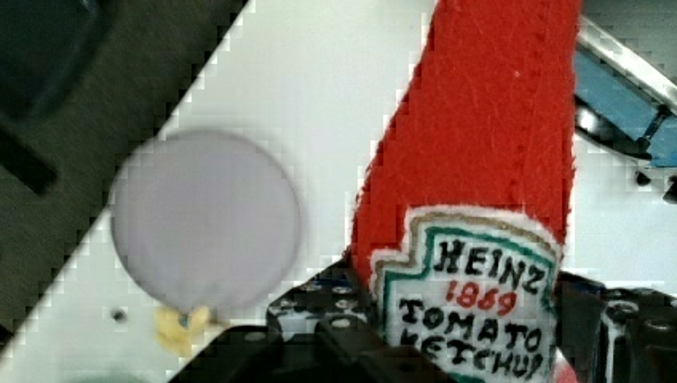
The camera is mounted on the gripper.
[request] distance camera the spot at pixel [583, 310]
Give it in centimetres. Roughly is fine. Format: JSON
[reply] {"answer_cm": 13}
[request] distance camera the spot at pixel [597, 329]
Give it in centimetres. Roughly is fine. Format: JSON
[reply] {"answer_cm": 12}
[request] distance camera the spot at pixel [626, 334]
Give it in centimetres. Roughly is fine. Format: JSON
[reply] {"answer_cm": 11}
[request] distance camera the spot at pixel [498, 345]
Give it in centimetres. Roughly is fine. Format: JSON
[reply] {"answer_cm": 13}
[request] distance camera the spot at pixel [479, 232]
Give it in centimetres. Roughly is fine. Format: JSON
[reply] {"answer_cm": 13}
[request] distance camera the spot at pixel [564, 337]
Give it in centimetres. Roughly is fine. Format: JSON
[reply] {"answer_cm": 14}
